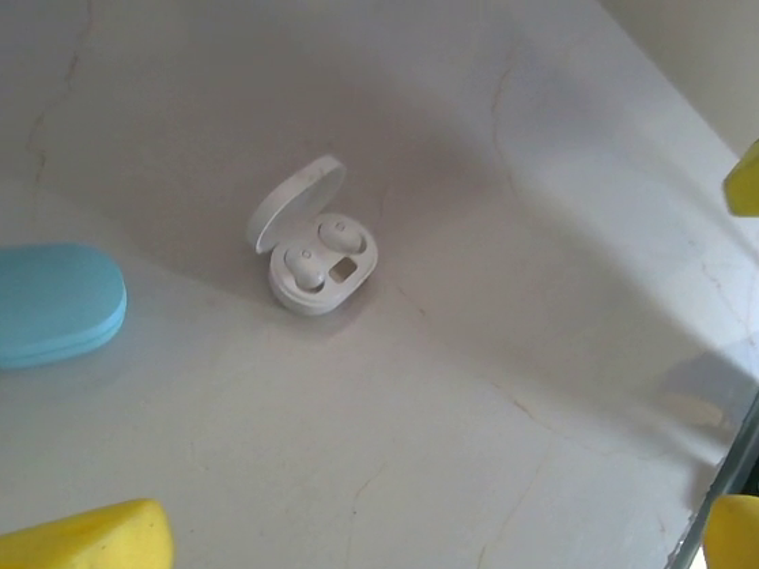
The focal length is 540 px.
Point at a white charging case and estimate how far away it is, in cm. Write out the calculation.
Position in the image: (325, 252)
Edges: (286, 182), (343, 300)
Size in pixels = sqrt((343 - 286)^2 + (300 - 182)^2) = 131 px
True size ≈ 6.0 cm
Depth = focal length * true size / size in pixels = 540 * 6.0 / 131 = 24.7 cm
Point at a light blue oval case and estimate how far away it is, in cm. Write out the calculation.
Position in the image: (60, 298)
Edges: (59, 244), (59, 360)
Size in pixels = 360 - 244 = 116 px
True size ≈ 4.3 cm
Depth = focal length * true size / size in pixels = 540 * 4.3 / 116 = 20.0 cm
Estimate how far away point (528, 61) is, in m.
0.449
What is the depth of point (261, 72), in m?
0.314
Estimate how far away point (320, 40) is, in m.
0.348
